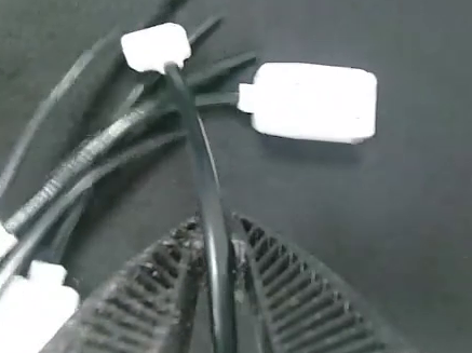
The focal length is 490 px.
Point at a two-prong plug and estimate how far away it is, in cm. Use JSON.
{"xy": [158, 48], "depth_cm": 18.9}
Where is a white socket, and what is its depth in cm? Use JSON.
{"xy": [310, 103], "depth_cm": 20.5}
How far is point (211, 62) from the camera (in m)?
0.22
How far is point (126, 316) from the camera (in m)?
0.09
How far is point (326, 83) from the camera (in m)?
0.21
